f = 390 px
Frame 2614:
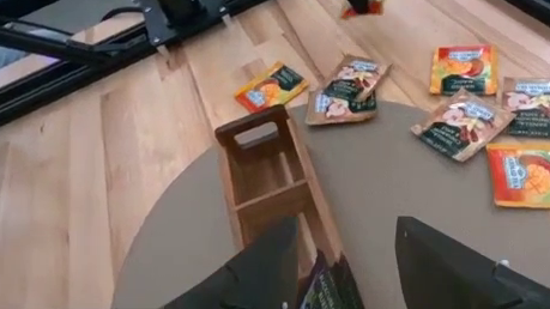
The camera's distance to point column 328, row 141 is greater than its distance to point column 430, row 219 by 8.8 cm.
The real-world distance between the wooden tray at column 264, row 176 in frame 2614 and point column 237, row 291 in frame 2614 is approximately 32.4 cm.
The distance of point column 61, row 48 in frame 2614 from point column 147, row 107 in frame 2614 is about 15.8 cm.
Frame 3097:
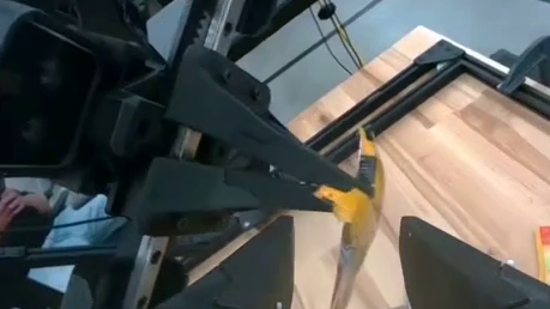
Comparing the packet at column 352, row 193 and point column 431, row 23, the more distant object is point column 431, row 23.
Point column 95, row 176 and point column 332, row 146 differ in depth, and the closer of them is point column 95, row 176.
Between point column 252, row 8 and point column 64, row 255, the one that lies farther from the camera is point column 64, row 255.
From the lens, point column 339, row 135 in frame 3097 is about 63.6 cm away.
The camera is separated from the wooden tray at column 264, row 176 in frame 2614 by 38.7 cm.
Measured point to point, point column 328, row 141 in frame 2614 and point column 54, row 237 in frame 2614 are 31.3 cm apart.
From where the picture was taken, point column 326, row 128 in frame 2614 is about 41.2 cm away.
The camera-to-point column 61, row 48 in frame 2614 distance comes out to 57.3 cm.
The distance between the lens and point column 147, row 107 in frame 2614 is 53.5 cm.
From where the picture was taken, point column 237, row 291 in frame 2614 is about 6.4 cm away.
